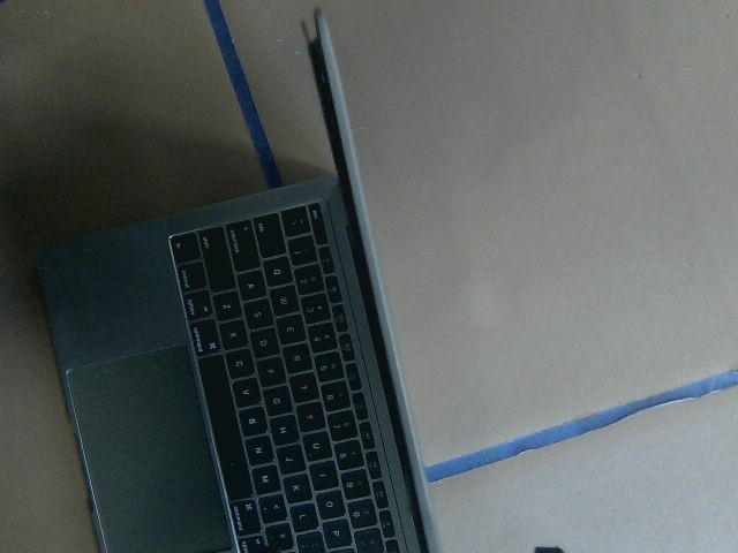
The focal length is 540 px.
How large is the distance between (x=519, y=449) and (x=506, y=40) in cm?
26.1

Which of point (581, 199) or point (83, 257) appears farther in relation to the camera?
point (83, 257)

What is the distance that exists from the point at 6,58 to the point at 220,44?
153 millimetres

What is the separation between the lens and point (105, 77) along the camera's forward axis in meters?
0.363

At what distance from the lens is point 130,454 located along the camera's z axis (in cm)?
35.6

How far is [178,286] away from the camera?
13.87 inches

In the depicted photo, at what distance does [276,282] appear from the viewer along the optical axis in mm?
346

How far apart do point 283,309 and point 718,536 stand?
0.308m

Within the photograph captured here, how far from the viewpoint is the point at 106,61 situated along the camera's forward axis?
1.190ft

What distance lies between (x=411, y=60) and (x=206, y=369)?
9.45 inches

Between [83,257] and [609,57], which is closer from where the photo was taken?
[609,57]

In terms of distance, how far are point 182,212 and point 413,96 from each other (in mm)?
169

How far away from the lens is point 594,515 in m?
0.338

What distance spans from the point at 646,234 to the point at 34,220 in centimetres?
40.4

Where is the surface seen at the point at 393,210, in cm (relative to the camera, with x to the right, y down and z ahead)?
(1.6, -4.5, 34.8)

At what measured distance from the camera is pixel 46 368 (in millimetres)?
365

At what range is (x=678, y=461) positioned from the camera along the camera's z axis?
0.334m

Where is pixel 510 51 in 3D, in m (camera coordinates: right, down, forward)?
(0.090, -0.146, 0.342)

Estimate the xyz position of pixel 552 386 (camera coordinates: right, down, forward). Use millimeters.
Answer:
(116, 68, 340)

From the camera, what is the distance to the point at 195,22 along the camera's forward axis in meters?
0.358
